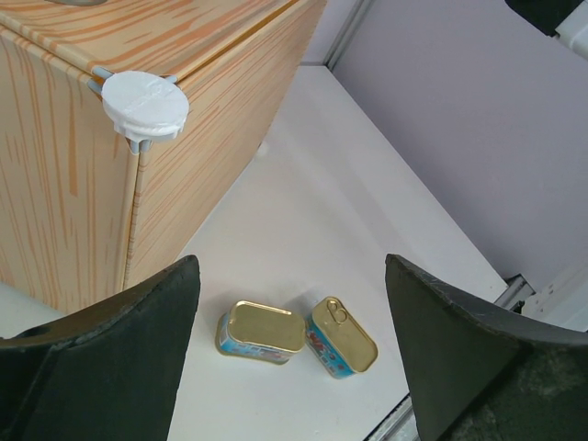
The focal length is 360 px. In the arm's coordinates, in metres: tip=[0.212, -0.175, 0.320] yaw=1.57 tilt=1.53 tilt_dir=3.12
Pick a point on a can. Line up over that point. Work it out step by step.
Can: pixel (337, 340)
Where the gripper would land: (171, 404)
Offset right in the image ≈ 0.183 m
Offset up in the image ≈ 0.079 m
Image right, in the arm's axes = (cos(yaw), sin(yaw)) = (cos(1.57), sin(1.57)) = (0.001, 1.000)
Image up, in the arm's axes = (-sin(yaw), cos(yaw)) = (-1.000, 0.001)
Move = offset right · image right + offset up · image up = 0.183 · (0.001, 1.000) + 0.079 · (-1.000, 0.001) = (-0.079, 0.183) m
New position = tip + move = (0.212, -0.175) + (-0.079, 0.183) = (0.133, 0.008) m
Distance to move = √((-0.079)² + 0.183²) = 0.199 m
Already lined up (within 0.02 m)? 0.199 ≥ 0.02, so no
